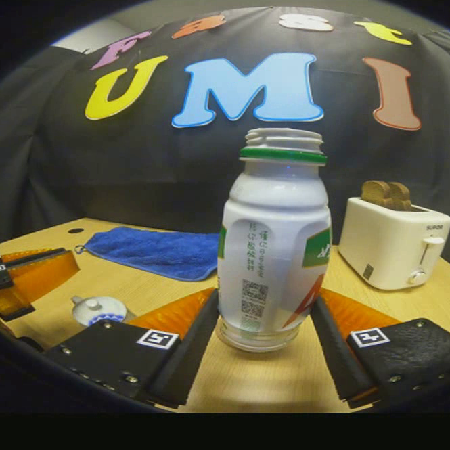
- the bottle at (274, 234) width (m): 0.056
